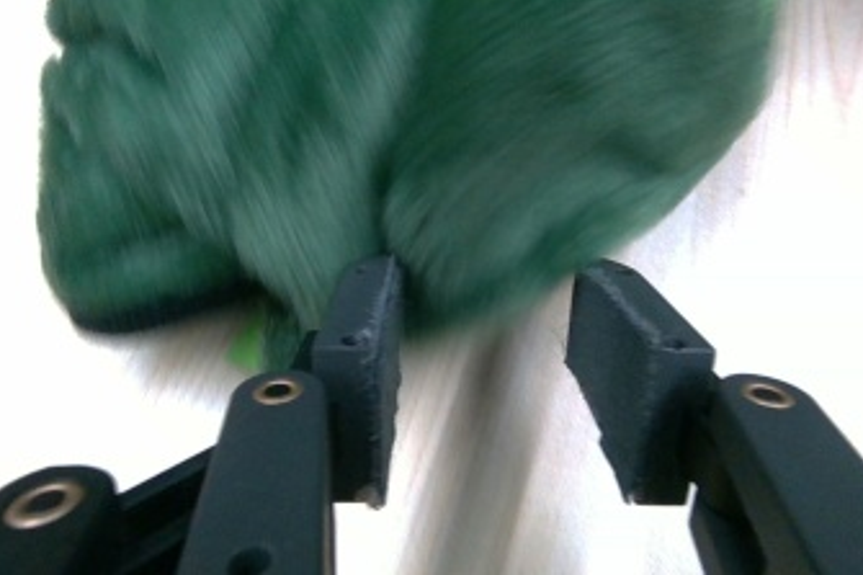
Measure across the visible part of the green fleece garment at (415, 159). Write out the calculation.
Actual size ~ 13.8 cm
Opposite edges: (42, 159), (717, 159)
Size in pixels = 717 - 42 = 675 px
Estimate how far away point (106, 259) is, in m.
0.125
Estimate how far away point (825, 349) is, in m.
0.133
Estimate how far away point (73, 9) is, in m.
0.099
